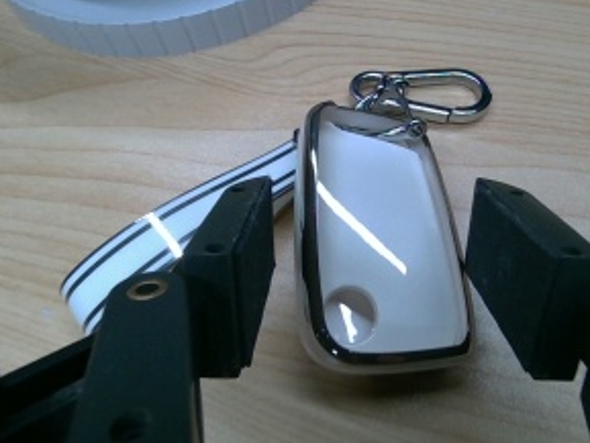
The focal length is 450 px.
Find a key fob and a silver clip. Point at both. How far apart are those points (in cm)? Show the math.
Key fob: at (382, 286), depth: about 10.0 cm
Silver clip: at (386, 101), depth: about 14.2 cm
Gap across the image: about 5.1 cm
Depth gap = 14.2 - 10.0 = 4.2 cm
Total distance = sqrt(gap across the image^2 + depth gap^2) = sqrt(5.1^2 + 4.2^2) = 6.6 cm
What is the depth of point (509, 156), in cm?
13.7
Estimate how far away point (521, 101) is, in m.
0.147
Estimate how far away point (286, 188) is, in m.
0.110
